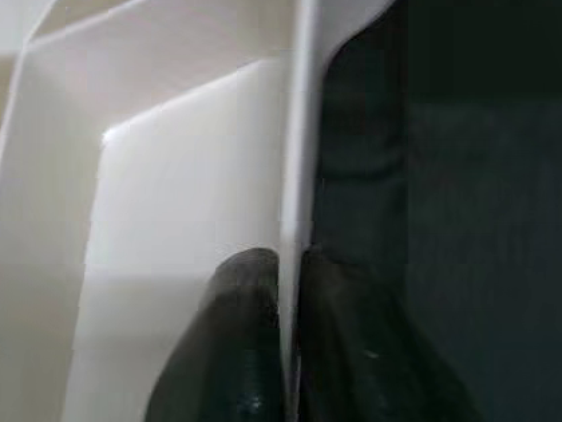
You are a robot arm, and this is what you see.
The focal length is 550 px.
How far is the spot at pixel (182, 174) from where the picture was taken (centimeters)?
13 centimeters
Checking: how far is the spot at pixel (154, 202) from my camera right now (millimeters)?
132 millimeters
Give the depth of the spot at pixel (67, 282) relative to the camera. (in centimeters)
13 centimeters
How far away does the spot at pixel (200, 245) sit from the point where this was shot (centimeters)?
12 centimeters
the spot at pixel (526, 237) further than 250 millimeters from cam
Nope
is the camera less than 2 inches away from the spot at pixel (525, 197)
Nope
